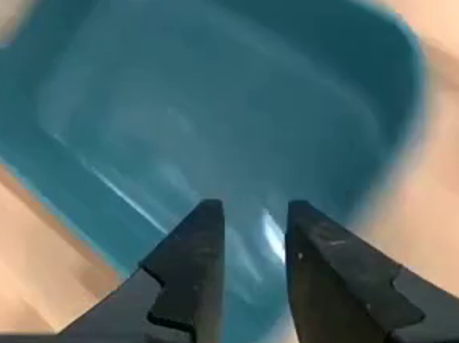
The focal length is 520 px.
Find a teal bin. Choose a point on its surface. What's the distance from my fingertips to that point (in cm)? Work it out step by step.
Where the fingertips would meet: at (265, 232), depth ~ 10.9 cm
Teal bin: at (198, 79), depth ~ 27.0 cm
Ahead = object depth - fingertip depth = 27.0 - 10.9 = 16.1 cm
Right of the fingertips ~ -1.9 cm
Down from the fingertips ~ -5.2 cm
Distance = sqrt(ahead**2 + right**2 + down**2) = sqrt(16.1**2 + (-1.9)**2 + (-5.2)**2) = 17.0 cm
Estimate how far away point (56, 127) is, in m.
0.295
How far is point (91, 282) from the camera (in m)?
0.283
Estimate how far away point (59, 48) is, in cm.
28.6
